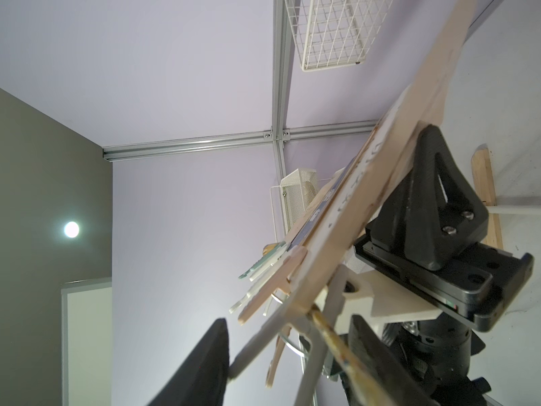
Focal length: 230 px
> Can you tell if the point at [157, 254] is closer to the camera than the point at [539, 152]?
no
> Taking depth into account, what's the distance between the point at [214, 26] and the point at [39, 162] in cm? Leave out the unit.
201.6
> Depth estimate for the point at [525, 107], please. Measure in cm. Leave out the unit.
34.4
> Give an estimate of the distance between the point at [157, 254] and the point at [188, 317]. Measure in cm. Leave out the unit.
20.1
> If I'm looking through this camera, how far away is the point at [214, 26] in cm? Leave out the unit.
39.1
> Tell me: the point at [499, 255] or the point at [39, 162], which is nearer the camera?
point at [499, 255]
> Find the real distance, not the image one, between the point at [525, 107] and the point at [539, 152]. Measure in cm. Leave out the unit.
7.4
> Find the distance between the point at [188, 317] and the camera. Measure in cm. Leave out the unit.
69.4
